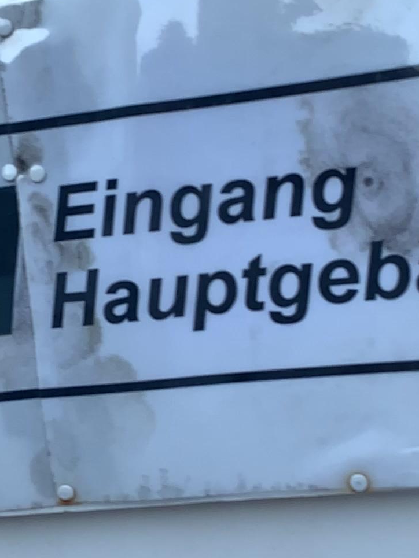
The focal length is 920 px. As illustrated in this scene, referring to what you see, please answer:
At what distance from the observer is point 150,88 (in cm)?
53

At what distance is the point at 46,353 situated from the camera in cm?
54

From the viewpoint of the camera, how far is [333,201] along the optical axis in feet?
1.67

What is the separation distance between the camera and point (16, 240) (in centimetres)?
55

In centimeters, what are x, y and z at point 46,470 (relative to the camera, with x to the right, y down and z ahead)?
(-10, 12, 56)

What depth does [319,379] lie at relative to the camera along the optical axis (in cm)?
52

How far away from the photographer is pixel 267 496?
54 cm

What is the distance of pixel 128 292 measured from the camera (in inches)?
21.1

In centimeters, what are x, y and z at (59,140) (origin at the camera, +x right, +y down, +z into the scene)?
(-9, -8, 54)

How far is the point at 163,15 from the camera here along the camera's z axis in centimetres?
52

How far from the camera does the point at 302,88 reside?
51 cm

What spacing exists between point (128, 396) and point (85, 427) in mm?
31

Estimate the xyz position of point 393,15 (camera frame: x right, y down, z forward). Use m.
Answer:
(0.10, -0.14, 0.50)
